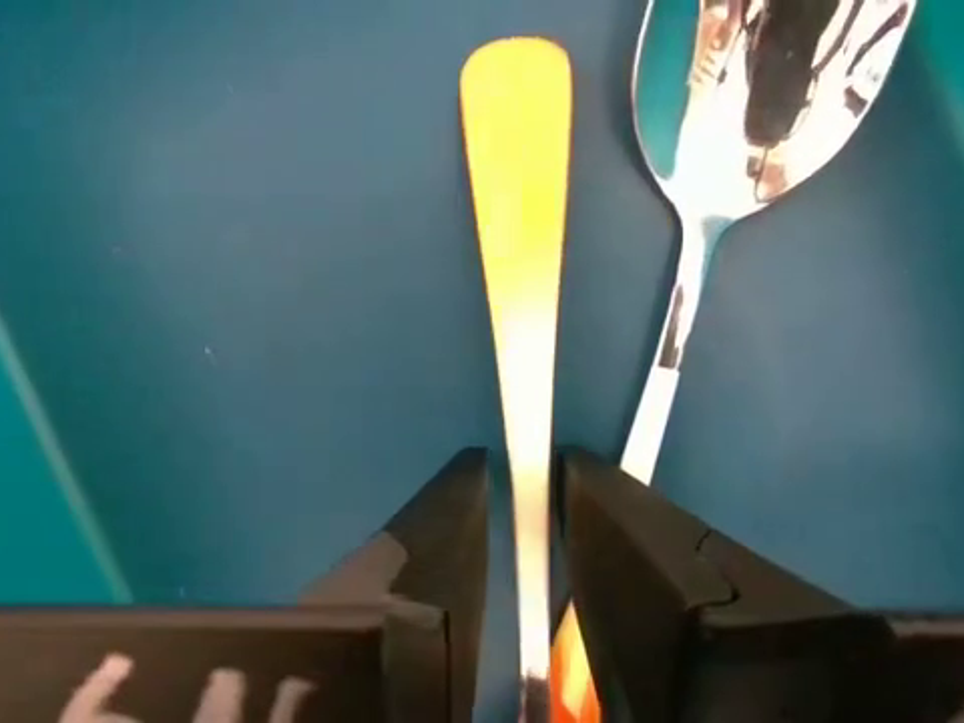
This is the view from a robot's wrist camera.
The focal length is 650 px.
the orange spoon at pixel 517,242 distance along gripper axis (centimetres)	1.0
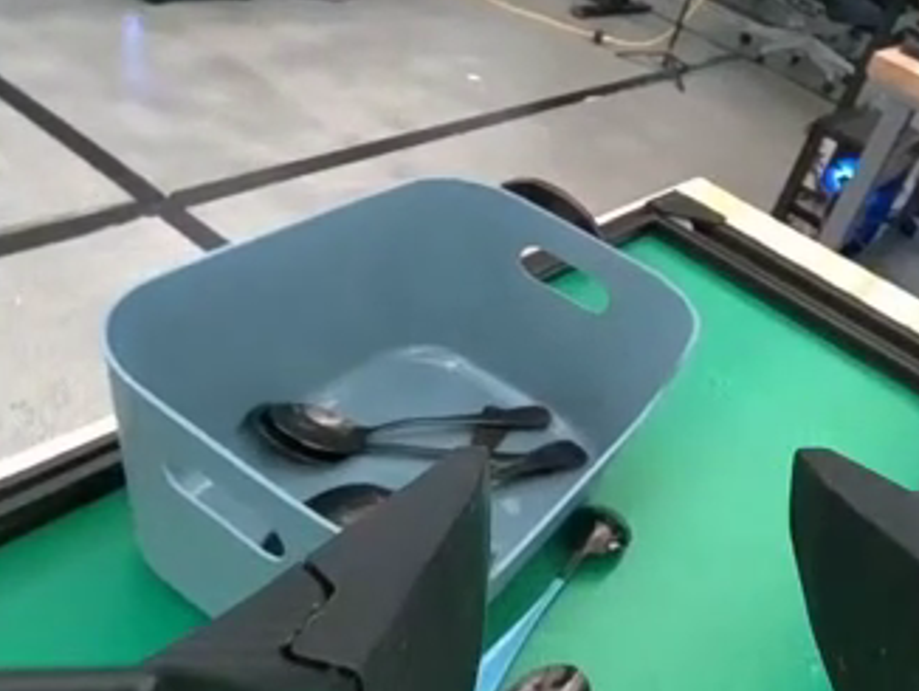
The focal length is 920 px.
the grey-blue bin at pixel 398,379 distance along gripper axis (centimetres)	40.4
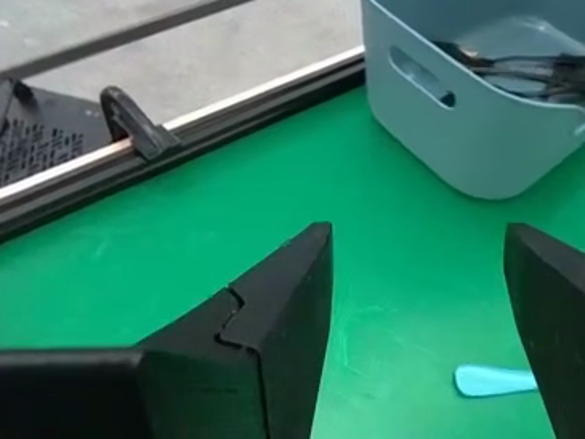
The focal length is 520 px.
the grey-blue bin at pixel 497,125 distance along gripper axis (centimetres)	20.3
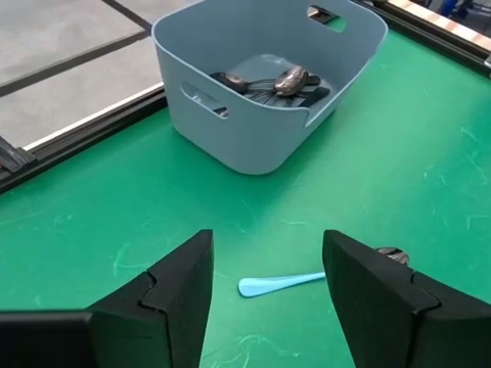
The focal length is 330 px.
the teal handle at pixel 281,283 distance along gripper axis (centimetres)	16.1
